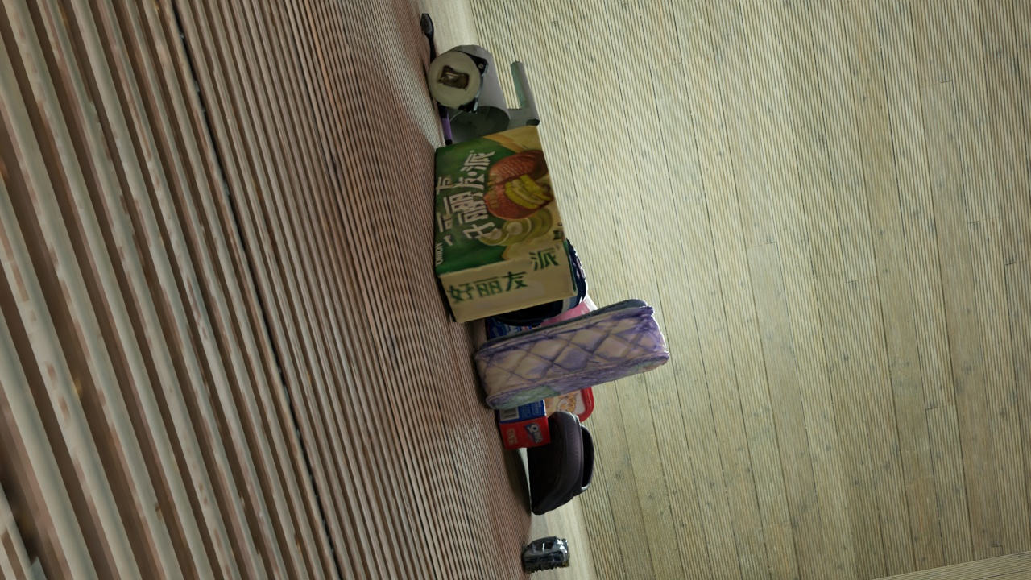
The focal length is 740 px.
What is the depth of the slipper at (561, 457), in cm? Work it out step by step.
Opposite edges: (557, 412), (561, 506)
True size across the line of sight ~ 11.9 cm
Size in the image = sqrt((561 - 557)**2 + (506 - 412)**2) = 94 px
Distance = focal length * true size / size in the image = 740 * 11.9 / 94 = 93.7 cm
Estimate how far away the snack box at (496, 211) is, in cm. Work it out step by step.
Opposite edges: (473, 139), (515, 311)
True size across the line of sight ~ 17.1 cm
Size in the image = sqrt((515 - 473)**2 + (311 - 139)**2) = 177 px
Distance = focal length * true size / size in the image = 740 * 17.1 / 177 = 71.5 cm
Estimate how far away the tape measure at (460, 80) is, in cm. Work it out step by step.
Opposite edges: (463, 51), (448, 108)
True size across the line of sight ~ 6.8 cm
Size in the image = sqrt((463 - 448)**2 + (108 - 51)**2) = 59 px
Distance = focal length * true size / size in the image = 740 * 6.8 / 59 = 85.3 cm
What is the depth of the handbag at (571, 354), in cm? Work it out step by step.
Opposite edges: (479, 380), (660, 328)
True size across the line of sight ~ 19.5 cm
Size in the image = sqrt((660 - 479)**2 + (380 - 328)**2) = 188 px
Distance = focal length * true size / size in the image = 740 * 19.5 / 188 = 76.8 cm
